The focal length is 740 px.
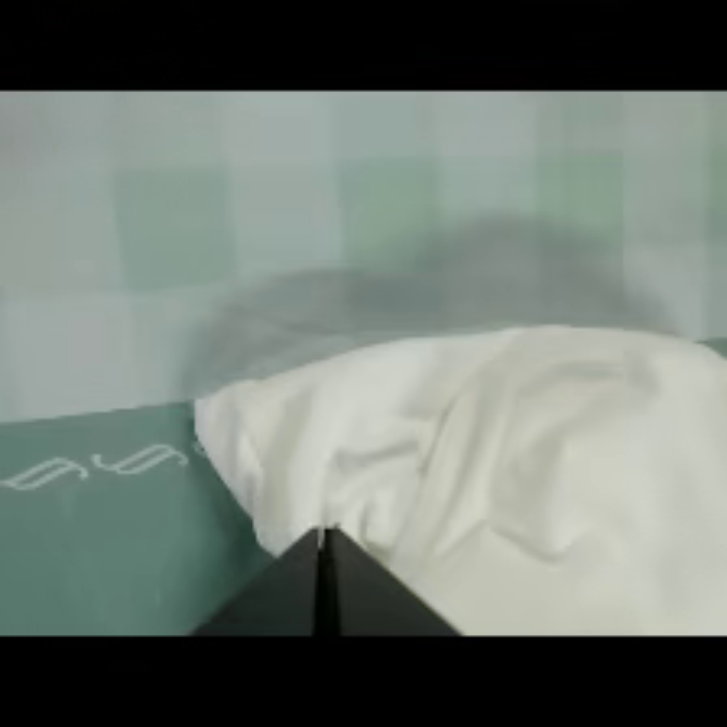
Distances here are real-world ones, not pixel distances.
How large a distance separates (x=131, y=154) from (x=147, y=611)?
0.569 feet

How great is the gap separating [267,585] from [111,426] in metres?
0.14

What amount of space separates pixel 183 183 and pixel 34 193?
0.05 metres

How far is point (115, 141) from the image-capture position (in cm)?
26.8

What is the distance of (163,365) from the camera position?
11.05 inches

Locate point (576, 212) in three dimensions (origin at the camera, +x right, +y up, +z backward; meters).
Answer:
(0.112, 0.082, -0.319)

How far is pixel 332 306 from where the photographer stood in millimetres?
296

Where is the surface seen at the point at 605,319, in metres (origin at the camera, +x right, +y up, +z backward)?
(0.129, 0.038, -0.332)

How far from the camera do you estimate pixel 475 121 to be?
11.84 inches

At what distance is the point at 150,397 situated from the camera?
0.28m

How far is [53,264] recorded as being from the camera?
26.6 centimetres

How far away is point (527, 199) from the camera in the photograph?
0.31 metres

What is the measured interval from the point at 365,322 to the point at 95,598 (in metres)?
0.15

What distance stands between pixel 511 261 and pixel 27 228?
19.1cm

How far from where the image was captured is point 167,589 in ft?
0.96

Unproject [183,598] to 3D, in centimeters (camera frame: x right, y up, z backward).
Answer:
(-5.2, -7.7, -29.5)

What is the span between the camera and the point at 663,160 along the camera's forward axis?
12.89 inches

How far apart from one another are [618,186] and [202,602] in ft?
0.82
